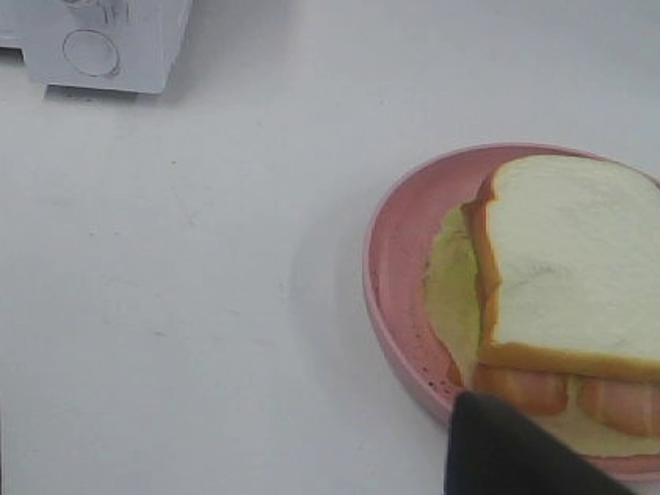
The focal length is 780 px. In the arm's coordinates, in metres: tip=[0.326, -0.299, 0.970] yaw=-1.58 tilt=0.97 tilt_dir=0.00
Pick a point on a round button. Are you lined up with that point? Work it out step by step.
Round button: at (90, 50)
Where the gripper would land, going straight down: below the image
Error right in the image ≈ -0.082 m
Error up in the image ≈ 0.345 m
Image right, in the arm's axes = (cos(yaw), sin(yaw)) = (cos(-1.58), sin(-1.58)) = (-0.009, -1.000)
Image up, in the arm's axes = (-sin(yaw), cos(yaw)) = (1.000, -0.009)
Move = error right * image right + error up * image up = -0.082 * (-0.009, -1.000) + 0.345 * (1.000, -0.009) = (0.346, 0.079) m
New position = tip + move = (0.326, -0.299) + (0.346, 0.079) = (0.672, -0.220) m
Length of the move = sqrt(0.346^2 + 0.079^2) = 0.355 m
Lined up (within 0.02 m)? 0.355 >= 0.02, so no
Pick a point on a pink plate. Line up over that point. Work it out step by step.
Pink plate: at (406, 220)
Where the gripper would land, going straight down: below the image
Error right in the image ≈ 0.109 m
Error up in the image ≈ 0.227 m
Image right, in the arm's axes = (cos(yaw), sin(yaw)) = (cos(-1.58), sin(-1.58)) = (-0.009, -1.000)
Image up, in the arm's axes = (-sin(yaw), cos(yaw)) = (1.000, -0.009)
Move = error right * image right + error up * image up = 0.109 * (-0.009, -1.000) + 0.227 * (1.000, -0.009) = (0.226, -0.111) m
New position = tip + move = (0.326, -0.299) + (0.226, -0.111) = (0.552, -0.410) m
Length of the move = sqrt(0.226^2 + (-0.111)^2) = 0.252 m
Lined up before moving (within 0.02 m)? 0.252 >= 0.02, so no
